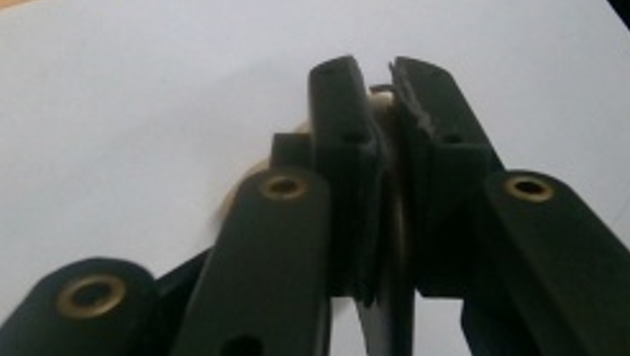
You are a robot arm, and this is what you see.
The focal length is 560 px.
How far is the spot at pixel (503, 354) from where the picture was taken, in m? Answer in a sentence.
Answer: The camera sees the spot at pixel (503, 354) at a depth of 0.077 meters.
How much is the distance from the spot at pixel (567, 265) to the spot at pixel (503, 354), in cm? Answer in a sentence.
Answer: The estimated distance from the spot at pixel (503, 354) to the spot at pixel (567, 265) is 2.0 centimeters.
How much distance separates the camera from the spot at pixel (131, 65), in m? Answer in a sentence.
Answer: Relative to the camera, the spot at pixel (131, 65) sits at a depth of 0.282 meters.
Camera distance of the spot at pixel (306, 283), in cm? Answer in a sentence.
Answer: The spot at pixel (306, 283) lies at roughly 6.4 centimeters from the camera.
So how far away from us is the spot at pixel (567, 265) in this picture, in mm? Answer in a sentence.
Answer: Seen from the camera, the spot at pixel (567, 265) lies at a depth of 65 millimeters.
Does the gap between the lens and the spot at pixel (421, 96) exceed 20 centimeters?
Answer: No.
